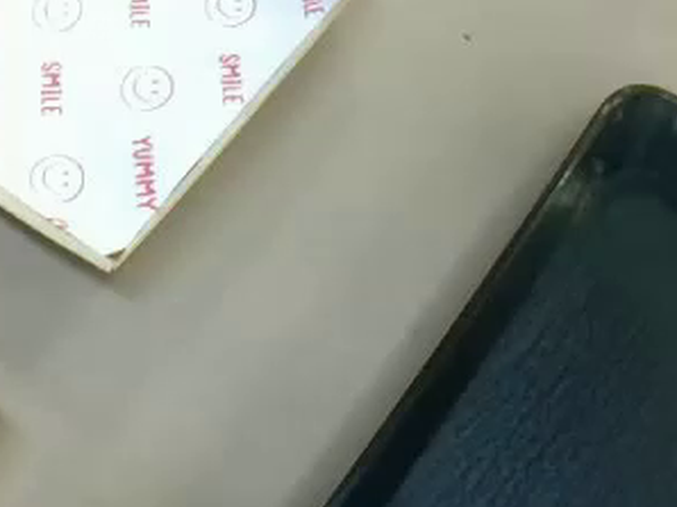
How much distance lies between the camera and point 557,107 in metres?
0.301

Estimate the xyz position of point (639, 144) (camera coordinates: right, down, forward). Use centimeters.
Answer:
(10.9, -4.2, 28.7)

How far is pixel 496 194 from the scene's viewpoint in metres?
0.285

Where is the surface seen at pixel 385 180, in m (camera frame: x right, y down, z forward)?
(0.016, -0.025, 0.279)

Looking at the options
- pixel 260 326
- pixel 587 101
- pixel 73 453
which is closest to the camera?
pixel 73 453

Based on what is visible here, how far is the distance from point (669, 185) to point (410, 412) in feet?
0.463

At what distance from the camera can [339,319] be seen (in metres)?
0.262

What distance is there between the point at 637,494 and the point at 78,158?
21.6 centimetres

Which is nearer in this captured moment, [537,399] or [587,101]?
[537,399]

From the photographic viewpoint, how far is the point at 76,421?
238mm

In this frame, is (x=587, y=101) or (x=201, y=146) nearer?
(x=201, y=146)

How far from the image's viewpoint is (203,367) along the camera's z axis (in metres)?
0.250

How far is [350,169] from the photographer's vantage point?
0.911ft

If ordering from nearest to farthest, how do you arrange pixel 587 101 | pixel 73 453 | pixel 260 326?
pixel 73 453
pixel 260 326
pixel 587 101

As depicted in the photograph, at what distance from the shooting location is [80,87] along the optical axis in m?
0.266

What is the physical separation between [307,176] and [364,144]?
0.024m

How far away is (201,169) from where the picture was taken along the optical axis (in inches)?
10.28

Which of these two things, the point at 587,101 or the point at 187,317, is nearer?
the point at 187,317

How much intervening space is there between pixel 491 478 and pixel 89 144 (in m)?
0.168

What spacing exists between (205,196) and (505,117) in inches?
4.42

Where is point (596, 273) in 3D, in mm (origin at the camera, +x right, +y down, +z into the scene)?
(90, 6, 278)

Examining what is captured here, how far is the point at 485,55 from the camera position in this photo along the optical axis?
0.302 m

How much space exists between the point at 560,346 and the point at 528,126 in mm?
82
